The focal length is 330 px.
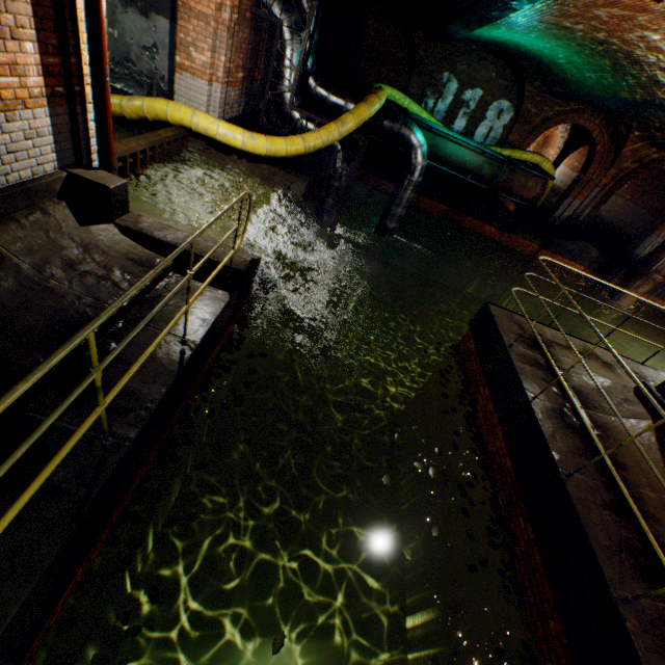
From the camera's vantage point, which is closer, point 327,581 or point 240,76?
point 327,581

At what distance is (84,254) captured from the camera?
149 inches

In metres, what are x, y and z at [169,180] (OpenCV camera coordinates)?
(-3.28, -3.07, 6.70)

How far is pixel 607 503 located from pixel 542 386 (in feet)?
6.20

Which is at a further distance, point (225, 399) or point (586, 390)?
point (225, 399)

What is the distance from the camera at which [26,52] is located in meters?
3.12

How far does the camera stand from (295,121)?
8.34 m

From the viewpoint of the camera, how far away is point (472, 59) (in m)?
13.8

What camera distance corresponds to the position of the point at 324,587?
6672 millimetres

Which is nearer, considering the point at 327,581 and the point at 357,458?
the point at 327,581

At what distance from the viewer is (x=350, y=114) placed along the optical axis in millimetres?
7969

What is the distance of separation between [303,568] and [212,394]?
4.13 metres

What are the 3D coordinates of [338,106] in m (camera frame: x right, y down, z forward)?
(0.15, -6.12, 9.01)

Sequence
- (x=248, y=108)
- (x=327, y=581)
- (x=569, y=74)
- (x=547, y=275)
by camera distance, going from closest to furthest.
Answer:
(x=327, y=581) < (x=248, y=108) < (x=569, y=74) < (x=547, y=275)

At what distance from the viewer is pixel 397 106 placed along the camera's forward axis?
12.5 metres

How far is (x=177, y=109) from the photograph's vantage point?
22.0 feet

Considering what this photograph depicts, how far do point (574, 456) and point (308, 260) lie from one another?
8.52 metres

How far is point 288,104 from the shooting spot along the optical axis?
8148mm

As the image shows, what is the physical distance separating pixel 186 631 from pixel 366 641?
315cm

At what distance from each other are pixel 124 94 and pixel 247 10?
3.27 meters

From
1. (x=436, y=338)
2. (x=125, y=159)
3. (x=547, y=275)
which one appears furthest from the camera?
(x=547, y=275)

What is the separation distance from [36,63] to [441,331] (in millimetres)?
15266

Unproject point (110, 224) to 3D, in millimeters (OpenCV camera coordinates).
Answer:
(-2833, -1373, 4246)
